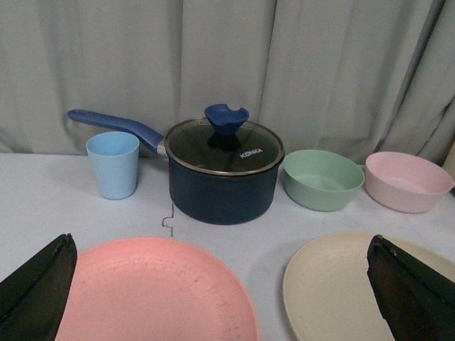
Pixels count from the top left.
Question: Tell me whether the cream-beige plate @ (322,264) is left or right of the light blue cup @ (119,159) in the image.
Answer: Right

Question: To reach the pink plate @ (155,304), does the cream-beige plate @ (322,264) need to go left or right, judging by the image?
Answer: Left

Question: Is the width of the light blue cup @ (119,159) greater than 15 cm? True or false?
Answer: False

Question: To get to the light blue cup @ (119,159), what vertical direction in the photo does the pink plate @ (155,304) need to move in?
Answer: Up

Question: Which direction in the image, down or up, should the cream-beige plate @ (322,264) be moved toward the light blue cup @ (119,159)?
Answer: Up

